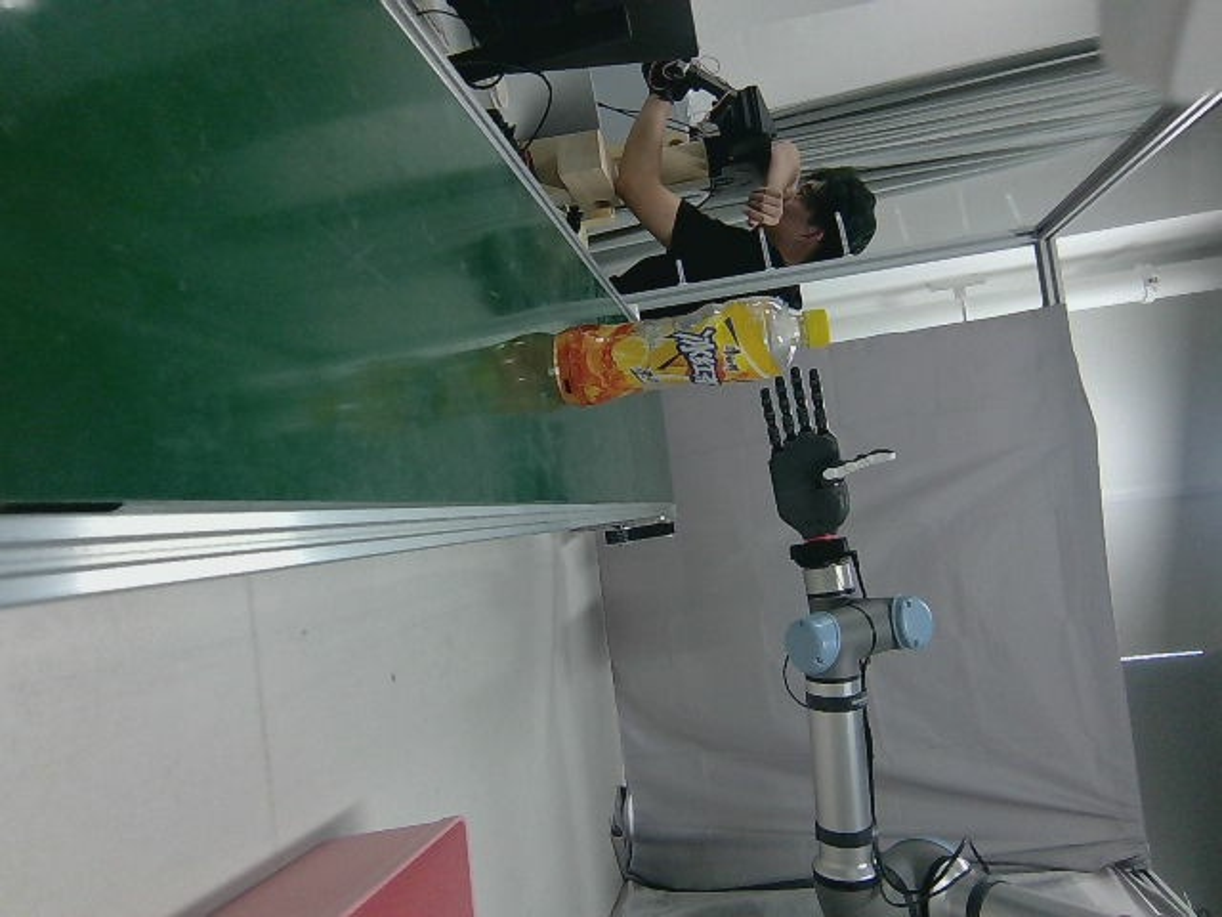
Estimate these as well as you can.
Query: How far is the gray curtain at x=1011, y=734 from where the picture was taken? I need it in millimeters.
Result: 1576 mm.
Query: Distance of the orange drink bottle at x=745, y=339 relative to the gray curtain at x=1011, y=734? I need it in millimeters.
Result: 1203 mm.
